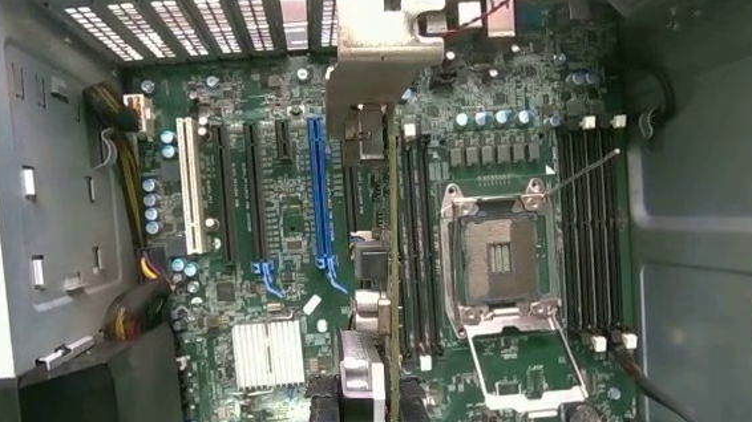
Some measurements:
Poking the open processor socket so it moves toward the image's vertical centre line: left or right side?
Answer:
right
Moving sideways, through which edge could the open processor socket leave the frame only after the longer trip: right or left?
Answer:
left
